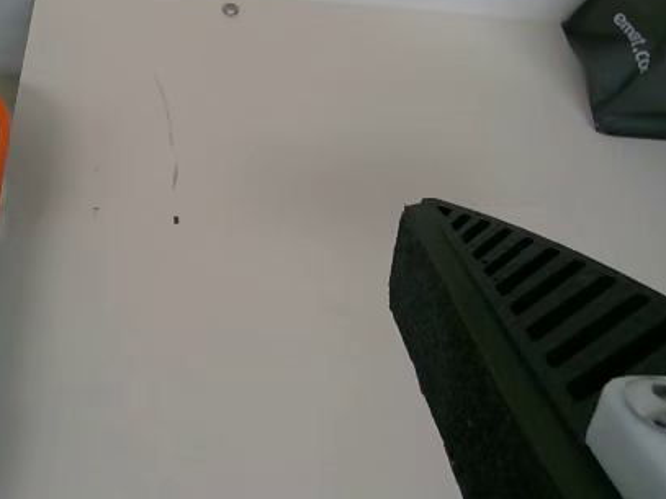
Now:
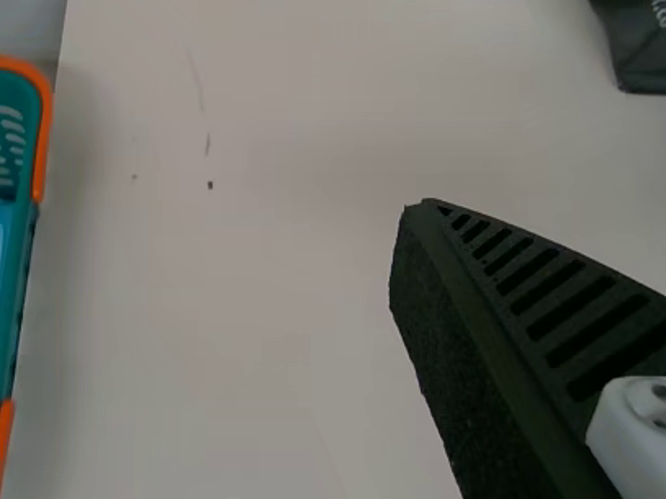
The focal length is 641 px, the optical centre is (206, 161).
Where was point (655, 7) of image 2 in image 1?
[634, 49]
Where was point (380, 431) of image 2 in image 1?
[346, 490]
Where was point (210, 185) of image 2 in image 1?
[175, 219]
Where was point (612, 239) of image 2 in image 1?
hidden
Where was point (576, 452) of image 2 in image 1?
on the gripper
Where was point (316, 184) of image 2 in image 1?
[287, 221]
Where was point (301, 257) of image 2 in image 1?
[269, 300]
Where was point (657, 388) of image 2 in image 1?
on the gripper
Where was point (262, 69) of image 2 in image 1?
[234, 97]
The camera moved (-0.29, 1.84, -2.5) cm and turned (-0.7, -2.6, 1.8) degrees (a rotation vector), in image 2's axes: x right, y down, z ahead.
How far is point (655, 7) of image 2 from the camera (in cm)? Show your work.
Match in image 1: (634, 49)
Lens distortion: too large to triangulate
Depth ~ 50.2 cm
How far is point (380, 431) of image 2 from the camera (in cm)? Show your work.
Match in image 1: (346, 490)
Lens distortion: small
Without the rotation = (346, 490) rotated by (0.7, 2.6, -1.8) degrees = (386, 479)
Shift in y = 479 - 431 = 48 px
Pixels from centre = 479 - 161 = 318 px
Depth = (focal length * move down - pixels from centre * move ahead) / shift = (641 * 1.84 - 318 * (-2.5)) / 48 = (1179.44 - (-795)) / 48 = 1974.44 / 48 = 41.1 cm
